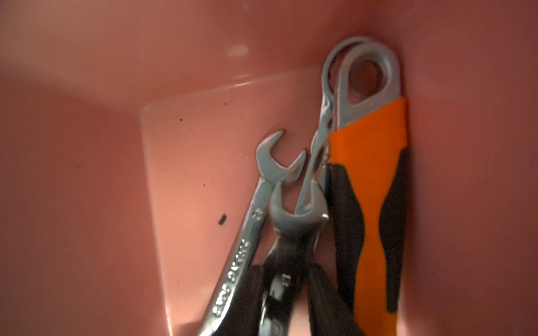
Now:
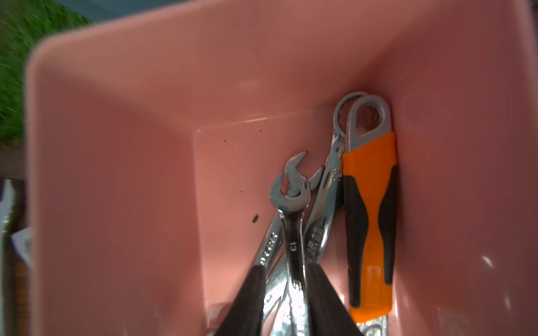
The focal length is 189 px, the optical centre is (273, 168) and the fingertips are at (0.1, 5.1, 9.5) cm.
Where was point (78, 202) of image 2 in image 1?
out of view
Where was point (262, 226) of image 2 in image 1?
[231, 230]
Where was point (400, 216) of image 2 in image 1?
[411, 221]
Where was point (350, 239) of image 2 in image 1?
[340, 252]
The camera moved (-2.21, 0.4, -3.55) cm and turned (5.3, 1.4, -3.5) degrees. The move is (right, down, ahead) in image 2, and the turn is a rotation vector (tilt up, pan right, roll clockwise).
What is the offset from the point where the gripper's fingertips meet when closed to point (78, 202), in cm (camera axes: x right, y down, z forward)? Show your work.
Match in image 1: out of view, so can't triangulate
Estimated depth ≈ 7.9 cm
Right of the camera = (x − centre x) × depth ÷ focal length = (78 − 273) × 7.9 ÷ 189 = -8.2 cm
Down from the camera = (y − centre y) × depth ÷ focal length = (202 − 168) × 7.9 ÷ 189 = 1.4 cm
Offset = (right, down, depth) − fingertips = (-8.2, 1.4, 7.9) − (0.1, 5.1, 9.5) = (-8.3, -3.7, -1.6) cm
Would closing now pinch that exact spot? no
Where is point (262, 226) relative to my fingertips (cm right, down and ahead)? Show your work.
Match in image 1: (231, 230)
Lens distortion: small
Corrected for the turn = (231, 230) rotated by (-5.3, -1.4, 3.5) degrees = (220, 247)
Disparity in x = 220 − 262 = -42 px
Pixels from centre = 220 − 273 = -53 px
Depth = (focal length × move right − pixels from centre × move ahead) ÷ disparity = (189 × (-2.21) − (-53) × (-3.55)) ÷ (-42) = (-417.69 − 188.15) ÷ (-42) = -605.84 ÷ (-42) = 14.4 cm
Right of the camera ≈ -0.8 cm
Down from the camera ≈ 4.2 cm
Offset = (right, down, depth) − fingertips = (-0.8, 4.2, 14.4) − (0.1, 5.1, 9.5) = (-0.9, -0.9, 4.9) cm
Would closing now pinch that exact spot? no
